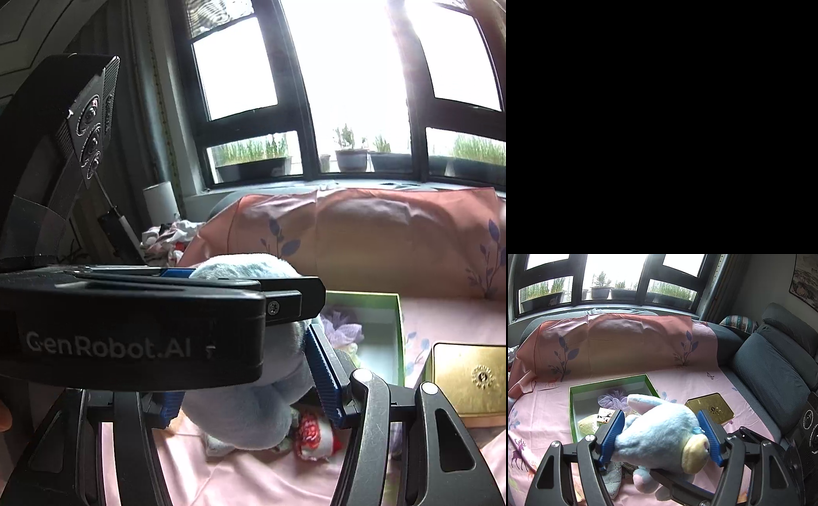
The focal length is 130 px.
The depth of the pink sheet near <683, 383> is 0.576 m.
The distance between the camera and the gold-lidded tin near <711, 408> comes out to 0.311 m.
Measured point to point, the gold-lidded tin near <711, 408> and the pink sheet near <683, 383> are 0.271 m apart.
The picture puts the surface at <607, 286> at a depth of 0.872 m.
Of the two, the surface at <628, 274> and the surface at <702, 356>, the one nearest the camera is the surface at <702, 356>.
The distance from the camera to the surface at <664, 345> is 0.607 m.
